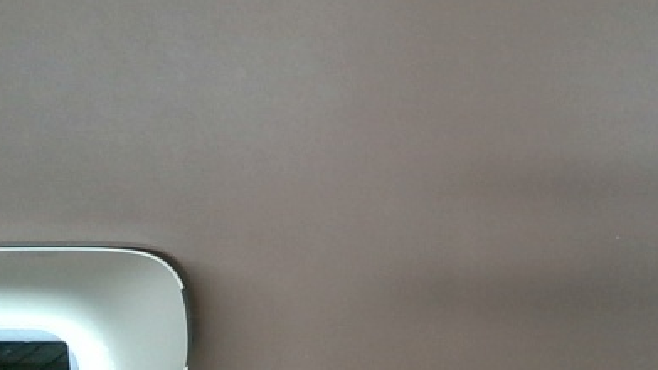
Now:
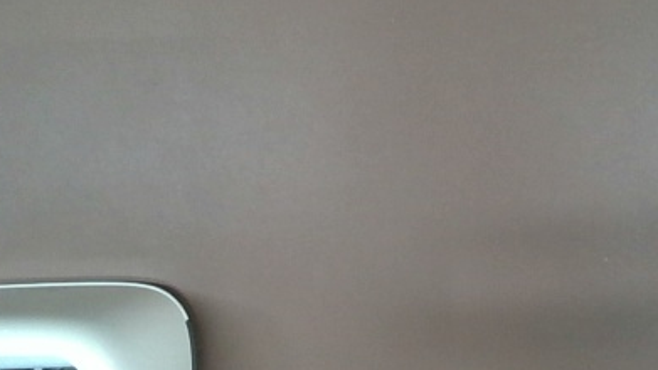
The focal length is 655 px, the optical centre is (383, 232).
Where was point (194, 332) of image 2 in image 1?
[189, 300]
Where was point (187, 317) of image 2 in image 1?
[183, 285]
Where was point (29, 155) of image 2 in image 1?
[18, 113]
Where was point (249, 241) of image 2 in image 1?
[248, 209]
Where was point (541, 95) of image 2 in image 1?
[558, 63]
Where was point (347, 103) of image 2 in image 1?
[353, 66]
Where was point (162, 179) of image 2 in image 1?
[157, 141]
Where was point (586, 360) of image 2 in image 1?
[591, 340]
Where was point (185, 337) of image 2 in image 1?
[180, 306]
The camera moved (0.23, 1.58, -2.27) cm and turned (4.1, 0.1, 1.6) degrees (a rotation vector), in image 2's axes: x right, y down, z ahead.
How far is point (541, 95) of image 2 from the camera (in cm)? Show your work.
In image 1: (558, 63)
Lens distortion: small
With the camera's turn undone = (558, 63) rotated by (-4.1, -0.1, -1.6) degrees = (550, 108)
Shift in y = 108 - 95 = 13 px
Pixels from centre = 108 - 232 = -124 px
Depth = (focal length * move down - pixels from centre * move ahead) / shift = (655 * 1.58 - (-124) * (-2.27)) / 13 = (1034.9 - 281.48) / 13 = 753.42 / 13 = 58.0 cm
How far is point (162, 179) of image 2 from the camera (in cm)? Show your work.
In image 1: (157, 141)
Lens distortion: small
With the camera's turn undone = (157, 141) rotated by (-4.1, -0.1, -1.6) degrees = (156, 195)
Shift in y = 195 - 179 = 16 px
Pixels from centre = 195 - 232 = -37 px
Depth = (focal length * move down - pixels from centre * move ahead) / shift = (655 * 1.58 - (-37) * (-2.27)) / 16 = (1034.9 - 83.99) / 16 = 950.91 / 16 = 59.4 cm
